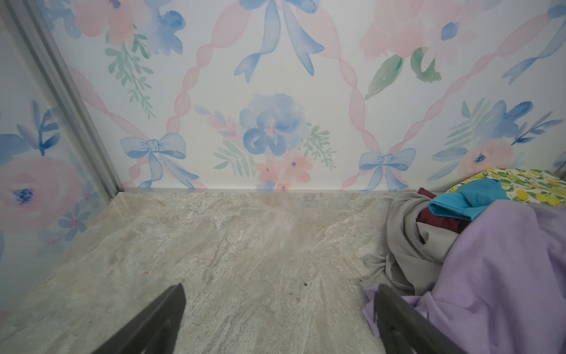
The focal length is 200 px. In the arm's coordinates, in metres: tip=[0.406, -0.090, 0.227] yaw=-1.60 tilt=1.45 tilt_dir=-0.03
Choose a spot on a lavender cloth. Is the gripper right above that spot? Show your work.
Lavender cloth: at (494, 303)
Spot straight below the gripper: below the image
Offset right in the image ≈ 0.249 m
Offset up in the image ≈ 0.061 m
Image right, in the arm's axes = (cos(yaw), sin(yaw)) = (cos(-1.60), sin(-1.60)) = (-0.029, -1.000)
Image up, in the arm's axes = (-sin(yaw), cos(yaw)) = (1.000, -0.029)
Move = offset right × image right + offset up × image up = 0.249 × (-0.029, -1.000) + 0.061 × (1.000, -0.029) = (0.054, -0.251) m
New position = tip + move = (0.406, -0.090) + (0.054, -0.251) = (0.460, -0.341) m
Length of the move = √(0.054² + (-0.251)²) = 0.257 m
Lined up (within 0.02 m)? 0.257 ≥ 0.02, so no
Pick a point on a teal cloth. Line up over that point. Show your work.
Teal cloth: at (482, 191)
Spot straight below the gripper: below the image
Offset right in the image ≈ 0.348 m
Offset up in the image ≈ 0.212 m
Image right, in the arm's axes = (cos(yaw), sin(yaw)) = (cos(-1.60), sin(-1.60)) = (-0.029, -1.000)
Image up, in the arm's axes = (-sin(yaw), cos(yaw)) = (1.000, -0.029)
Move = offset right × image right + offset up × image up = 0.348 × (-0.029, -1.000) + 0.212 × (1.000, -0.029) = (0.202, -0.354) m
New position = tip + move = (0.406, -0.090) + (0.202, -0.354) = (0.608, -0.444) m
Length of the move = √(0.202² + (-0.354)²) = 0.408 m
Lined up to begin with (within 0.02 m)? 0.408 ≥ 0.02, so no
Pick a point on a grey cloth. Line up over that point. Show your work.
Grey cloth: at (419, 257)
Spot straight below the gripper: below the image
Offset right in the image ≈ 0.226 m
Offset up in the image ≈ 0.140 m
Image right, in the arm's axes = (cos(yaw), sin(yaw)) = (cos(-1.60), sin(-1.60)) = (-0.029, -1.000)
Image up, in the arm's axes = (-sin(yaw), cos(yaw)) = (1.000, -0.029)
Move = offset right × image right + offset up × image up = 0.226 × (-0.029, -1.000) + 0.140 × (1.000, -0.029) = (0.133, -0.230) m
New position = tip + move = (0.406, -0.090) + (0.133, -0.230) = (0.539, -0.320) m
Length of the move = √(0.133² + (-0.230)²) = 0.266 m
Lined up to begin with (within 0.02 m)? 0.266 ≥ 0.02, so no
